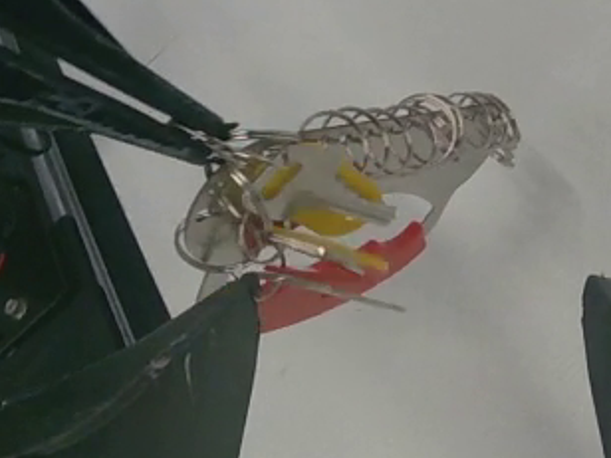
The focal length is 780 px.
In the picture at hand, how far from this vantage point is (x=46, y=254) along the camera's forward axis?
51.7 cm

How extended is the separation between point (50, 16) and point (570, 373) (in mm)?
246

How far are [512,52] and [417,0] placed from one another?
79 millimetres

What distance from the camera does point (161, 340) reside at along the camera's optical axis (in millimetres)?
115

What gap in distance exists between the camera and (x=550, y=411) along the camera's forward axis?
12.37 inches

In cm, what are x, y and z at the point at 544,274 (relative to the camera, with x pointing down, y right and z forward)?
(2.1, 10.7, 33.8)

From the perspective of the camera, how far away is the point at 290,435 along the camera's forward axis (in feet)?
1.25

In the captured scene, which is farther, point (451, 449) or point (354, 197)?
point (451, 449)

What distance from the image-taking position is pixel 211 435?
0.12 m

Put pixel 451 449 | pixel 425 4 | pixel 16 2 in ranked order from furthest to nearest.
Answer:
pixel 425 4
pixel 451 449
pixel 16 2

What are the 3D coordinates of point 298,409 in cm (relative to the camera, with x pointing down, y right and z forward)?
(8.8, -0.2, 38.4)

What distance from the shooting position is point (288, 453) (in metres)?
0.38

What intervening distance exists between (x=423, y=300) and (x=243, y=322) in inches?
9.50

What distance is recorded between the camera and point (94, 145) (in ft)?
1.83

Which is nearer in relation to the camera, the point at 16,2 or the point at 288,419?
the point at 16,2

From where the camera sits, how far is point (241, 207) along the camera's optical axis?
7.62 inches

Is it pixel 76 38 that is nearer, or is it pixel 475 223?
pixel 76 38

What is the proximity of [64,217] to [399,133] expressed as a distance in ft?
1.17

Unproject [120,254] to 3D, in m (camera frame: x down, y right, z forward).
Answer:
(0.016, -0.113, 0.503)

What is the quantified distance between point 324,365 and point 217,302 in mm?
259

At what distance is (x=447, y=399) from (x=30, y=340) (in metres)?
0.28

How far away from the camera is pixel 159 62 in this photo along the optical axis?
0.55m

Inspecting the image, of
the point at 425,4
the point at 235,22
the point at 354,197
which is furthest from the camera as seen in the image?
the point at 235,22
